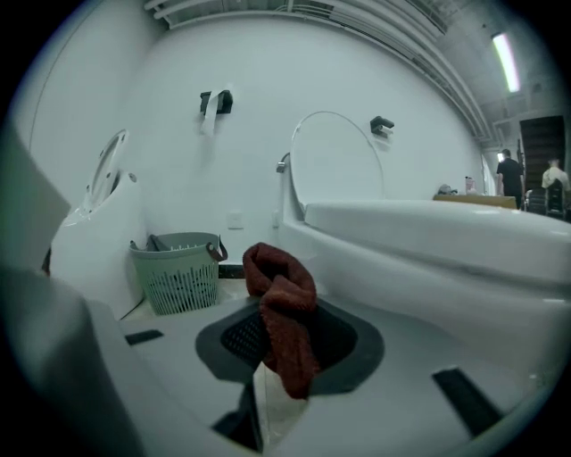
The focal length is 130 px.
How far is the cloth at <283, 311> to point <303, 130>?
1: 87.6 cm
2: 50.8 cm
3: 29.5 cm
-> 2
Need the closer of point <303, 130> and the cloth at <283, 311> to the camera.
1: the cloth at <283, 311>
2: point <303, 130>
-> 1
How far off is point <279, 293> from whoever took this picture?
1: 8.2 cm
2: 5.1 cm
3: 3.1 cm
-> 1
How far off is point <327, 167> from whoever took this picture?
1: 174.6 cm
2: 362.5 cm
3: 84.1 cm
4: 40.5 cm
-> 4
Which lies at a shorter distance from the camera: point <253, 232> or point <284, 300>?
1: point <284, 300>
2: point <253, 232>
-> 1
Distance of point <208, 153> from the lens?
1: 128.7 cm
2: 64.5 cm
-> 2
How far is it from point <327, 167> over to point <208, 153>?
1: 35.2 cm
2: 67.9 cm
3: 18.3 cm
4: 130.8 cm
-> 2
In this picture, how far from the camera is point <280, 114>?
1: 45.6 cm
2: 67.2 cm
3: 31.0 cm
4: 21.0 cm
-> 2
